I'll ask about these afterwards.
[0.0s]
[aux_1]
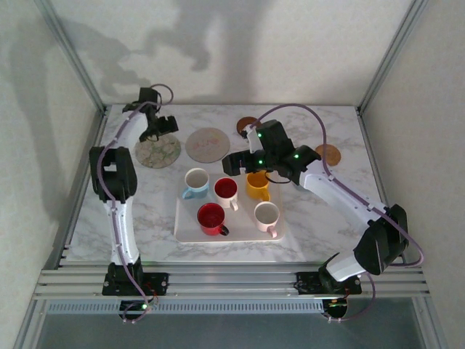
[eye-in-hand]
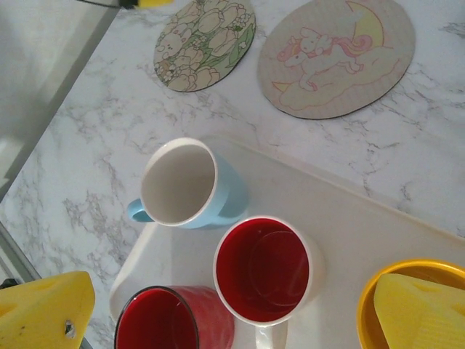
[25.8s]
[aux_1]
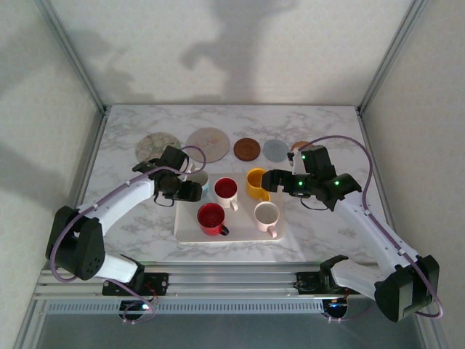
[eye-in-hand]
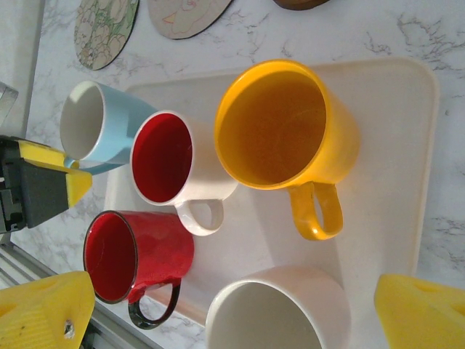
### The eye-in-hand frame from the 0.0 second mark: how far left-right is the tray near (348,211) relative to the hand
right by 0.115 meters

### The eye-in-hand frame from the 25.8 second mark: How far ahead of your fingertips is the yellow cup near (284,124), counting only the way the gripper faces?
about 0.191 meters

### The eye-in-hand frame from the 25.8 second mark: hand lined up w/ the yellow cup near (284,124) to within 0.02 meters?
no

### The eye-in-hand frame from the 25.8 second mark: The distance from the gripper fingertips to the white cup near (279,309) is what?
about 0.159 meters

